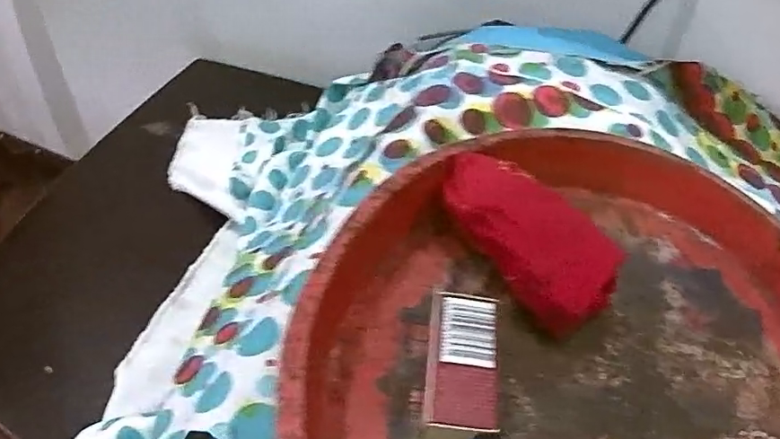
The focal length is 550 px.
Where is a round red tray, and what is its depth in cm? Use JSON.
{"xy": [722, 381], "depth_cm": 24.1}
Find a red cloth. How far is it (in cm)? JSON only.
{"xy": [553, 256], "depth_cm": 23.2}
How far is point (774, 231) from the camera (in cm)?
25.8
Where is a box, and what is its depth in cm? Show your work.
Position in the image: (463, 381)
Edge pixels: (426, 370), (497, 375)
Apparent span = sqrt((497 - 426)^2 + (375 - 370)^2) = 71 px
Actual span: about 2.9 cm
Distance from the camera = focal length * actual span / apparent span = 550 * 2.9 / 71 = 22.5 cm
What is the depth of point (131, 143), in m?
0.564
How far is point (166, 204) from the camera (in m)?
0.509
